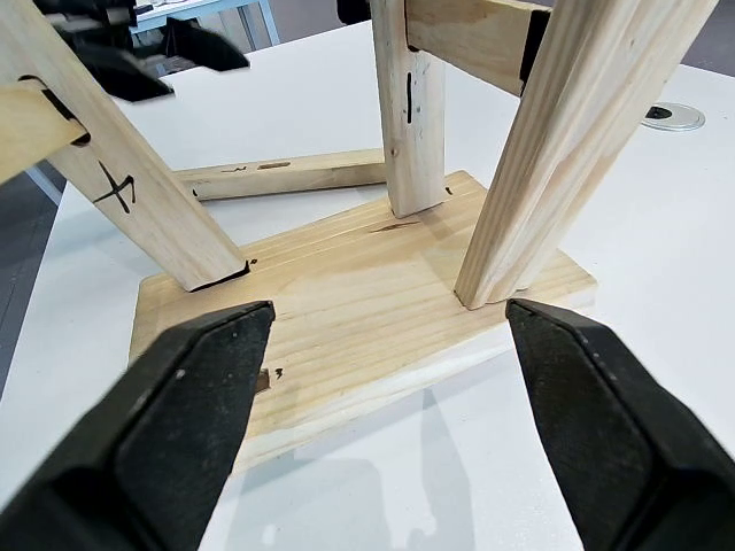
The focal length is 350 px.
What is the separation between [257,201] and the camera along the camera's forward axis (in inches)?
13.16

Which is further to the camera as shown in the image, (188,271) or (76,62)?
(188,271)

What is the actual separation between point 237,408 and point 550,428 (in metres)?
0.072

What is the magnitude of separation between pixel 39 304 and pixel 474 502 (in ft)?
1.113

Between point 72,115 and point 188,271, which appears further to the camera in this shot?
point 188,271

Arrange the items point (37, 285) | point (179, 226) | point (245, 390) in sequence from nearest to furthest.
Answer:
point (245, 390), point (179, 226), point (37, 285)

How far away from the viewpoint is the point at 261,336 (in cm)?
9.8

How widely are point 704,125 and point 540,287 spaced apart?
0.278 metres

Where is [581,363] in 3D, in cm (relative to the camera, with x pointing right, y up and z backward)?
(3.8, -1.3, -6.6)

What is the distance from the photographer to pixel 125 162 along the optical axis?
0.523 ft

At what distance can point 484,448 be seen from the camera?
0.159 meters

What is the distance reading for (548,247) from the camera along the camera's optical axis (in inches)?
5.94

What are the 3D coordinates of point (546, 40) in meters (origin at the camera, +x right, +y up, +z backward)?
(0.043, 0.066, -0.091)

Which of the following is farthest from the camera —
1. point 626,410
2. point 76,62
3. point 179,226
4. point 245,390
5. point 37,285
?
point 37,285

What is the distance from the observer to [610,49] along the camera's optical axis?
8.3 centimetres

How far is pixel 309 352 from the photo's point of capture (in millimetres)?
173

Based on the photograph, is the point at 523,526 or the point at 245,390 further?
the point at 523,526

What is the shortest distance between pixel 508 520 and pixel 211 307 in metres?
0.182

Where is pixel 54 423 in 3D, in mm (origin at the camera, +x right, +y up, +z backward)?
(-187, -75, -199)

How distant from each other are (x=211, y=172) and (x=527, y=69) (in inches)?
12.30

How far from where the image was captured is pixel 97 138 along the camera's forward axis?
150 millimetres

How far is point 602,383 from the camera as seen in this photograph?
60 mm
